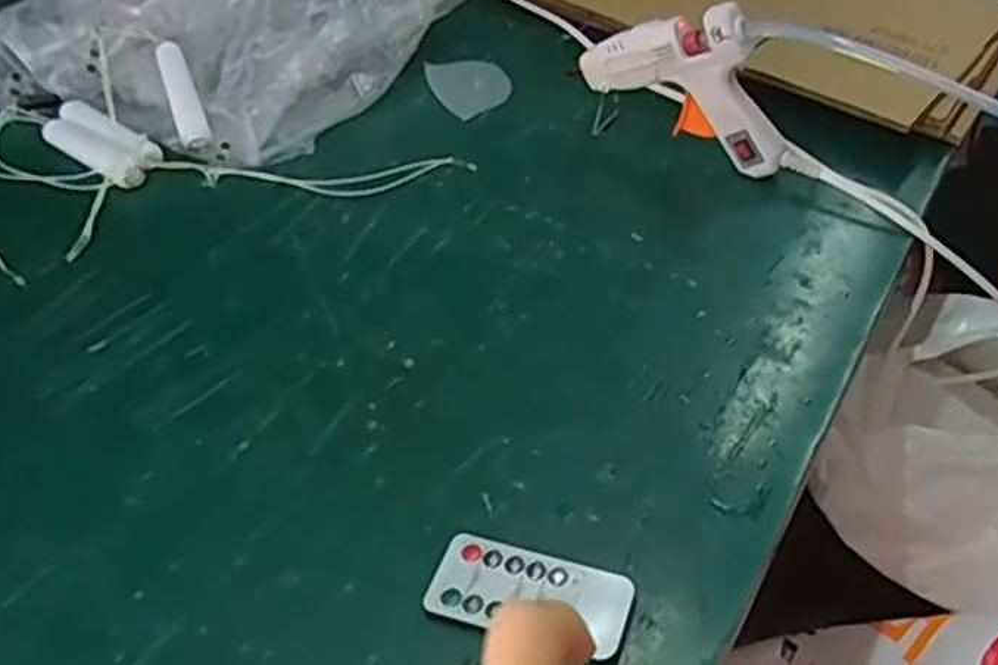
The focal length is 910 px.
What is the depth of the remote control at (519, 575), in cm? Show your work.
Opposite edges: (436, 569), (629, 623)
Physical size parallel to the image plane ≈ 8.5 cm
Size in pixels = sqrt((629 - 436)^2 + (623 - 569)^2) = 200 px
Depth = focal length * physical size / size in pixels = 910 * 8.5 / 200 = 38.7 cm
